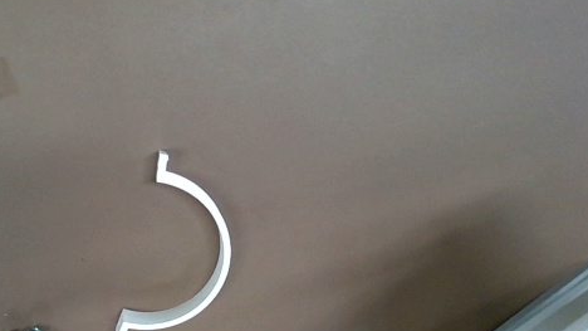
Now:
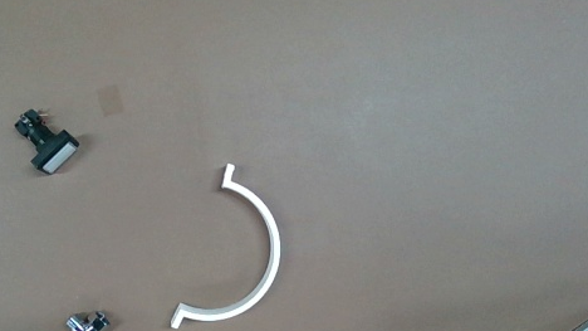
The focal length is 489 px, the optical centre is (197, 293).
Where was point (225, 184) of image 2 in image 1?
[160, 176]
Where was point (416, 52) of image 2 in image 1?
out of view
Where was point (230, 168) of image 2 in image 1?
[164, 157]
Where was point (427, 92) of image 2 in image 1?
[402, 36]
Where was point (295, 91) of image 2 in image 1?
[238, 47]
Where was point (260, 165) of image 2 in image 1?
[200, 145]
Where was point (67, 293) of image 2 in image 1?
out of view
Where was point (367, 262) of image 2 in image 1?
[330, 245]
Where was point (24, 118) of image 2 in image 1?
out of view
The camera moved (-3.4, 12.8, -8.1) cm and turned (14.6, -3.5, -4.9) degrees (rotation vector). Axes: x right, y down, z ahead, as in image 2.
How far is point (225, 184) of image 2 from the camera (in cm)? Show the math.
In image 1: (160, 176)
Lens distortion: small
Without the rotation = (160, 176) rotated by (-14.6, 3.5, 4.9) degrees = (195, 301)
Shift in y = 301 - 184 = 117 px
Pixels from centre = 301 - 293 = 8 px
Depth = (focal length × move down - pixels from centre × move ahead) / shift = (489 × 12.8 - 8 × (-8.1)) / 117 = (6259.2 - (-64.8)) / 117 = 6324 / 117 = 54.1 cm
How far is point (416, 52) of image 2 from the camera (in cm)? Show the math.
In image 1: out of view, so can't triangulate
Depth ≈ 53.6 cm
